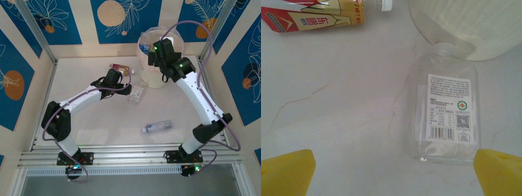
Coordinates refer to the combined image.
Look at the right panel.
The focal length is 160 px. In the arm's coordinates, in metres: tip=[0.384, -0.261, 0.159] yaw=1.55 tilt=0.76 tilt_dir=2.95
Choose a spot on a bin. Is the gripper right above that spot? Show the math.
Bin: at (473, 24)
Spot straight below the gripper: (379, 151)
Gap right in the picture ~ 0.110 m
Gap up in the picture ~ 0.149 m
Picture right, in the arm's axes = (cos(yaw), sin(yaw)) = (cos(1.55), sin(1.55)) = (0.021, 1.000)
Picture up, in the arm's axes = (-sin(yaw), cos(yaw)) = (-1.000, 0.021)
Move = gap right * picture right + gap up * picture up = 0.110 * (0.021, 1.000) + 0.149 * (-1.000, 0.021) = (-0.147, 0.113) m
New position = tip + move = (0.384, -0.261) + (-0.147, 0.113) = (0.237, -0.148) m
Distance to move = sqrt((-0.147)**2 + 0.113**2) = 0.185 m
Lined up (within 0.02 m)? 0.185 >= 0.02, so no
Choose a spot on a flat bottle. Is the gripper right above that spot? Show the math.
Flat bottle: at (446, 112)
Spot straight below the gripper: (379, 151)
Gap right in the picture ~ 0.080 m
Gap up in the picture ~ 0.046 m
Picture right, in the arm's axes = (cos(yaw), sin(yaw)) = (cos(1.55), sin(1.55)) = (0.021, 1.000)
Picture up, in the arm's axes = (-sin(yaw), cos(yaw)) = (-1.000, 0.021)
Move = gap right * picture right + gap up * picture up = 0.080 * (0.021, 1.000) + 0.046 * (-1.000, 0.021) = (-0.044, 0.081) m
New position = tip + move = (0.384, -0.261) + (-0.044, 0.081) = (0.340, -0.180) m
Distance to move = sqrt((-0.044)**2 + 0.081**2) = 0.092 m
Lined up (within 0.02 m)? 0.092 >= 0.02, so no
